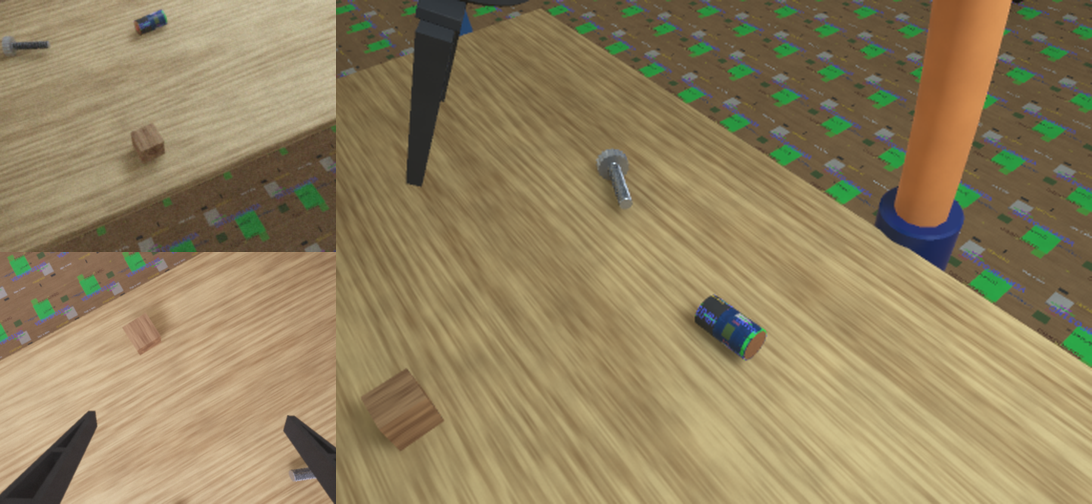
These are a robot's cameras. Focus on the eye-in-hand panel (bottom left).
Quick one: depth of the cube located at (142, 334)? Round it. The camera is 12 in from the cube located at (142, 334).
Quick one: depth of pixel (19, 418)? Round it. The camera is 13 in from pixel (19, 418).
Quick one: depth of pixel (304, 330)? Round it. The camera is 14 in from pixel (304, 330).
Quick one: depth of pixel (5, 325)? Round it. The camera is 40 in from pixel (5, 325).
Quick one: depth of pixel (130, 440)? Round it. The camera is 13 in from pixel (130, 440).
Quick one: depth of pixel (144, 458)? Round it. The camera is 13 in from pixel (144, 458).
